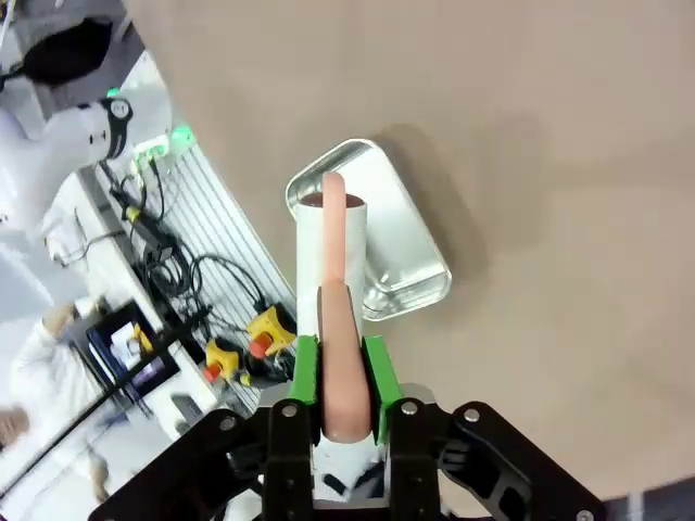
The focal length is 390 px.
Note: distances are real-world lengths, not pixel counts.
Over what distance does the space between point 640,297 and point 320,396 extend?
0.40 metres

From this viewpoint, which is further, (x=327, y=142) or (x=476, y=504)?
(x=476, y=504)

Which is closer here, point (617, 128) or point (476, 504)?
point (617, 128)

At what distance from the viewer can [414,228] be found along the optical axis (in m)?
0.43

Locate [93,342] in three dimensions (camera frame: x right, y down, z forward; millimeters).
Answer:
(-688, 206, 893)

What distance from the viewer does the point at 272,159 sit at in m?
0.47

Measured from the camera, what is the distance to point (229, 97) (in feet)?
1.51

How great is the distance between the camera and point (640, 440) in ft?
1.35

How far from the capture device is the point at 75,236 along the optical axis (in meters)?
1.00

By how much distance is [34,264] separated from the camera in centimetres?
85.4

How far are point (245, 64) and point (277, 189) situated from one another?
16.6cm

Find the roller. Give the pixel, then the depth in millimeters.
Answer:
(329, 244), 200 millimeters

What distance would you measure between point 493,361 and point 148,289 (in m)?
0.86

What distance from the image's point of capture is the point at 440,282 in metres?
0.41

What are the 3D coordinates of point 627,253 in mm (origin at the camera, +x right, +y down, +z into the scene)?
(289, -13, 336)

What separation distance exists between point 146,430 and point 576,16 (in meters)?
2.08

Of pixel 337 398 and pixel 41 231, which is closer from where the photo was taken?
pixel 337 398

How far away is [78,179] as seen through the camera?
0.90 m

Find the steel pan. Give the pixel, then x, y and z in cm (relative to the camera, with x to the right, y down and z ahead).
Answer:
[404, 261], at (6.5, -0.6, 45.6)
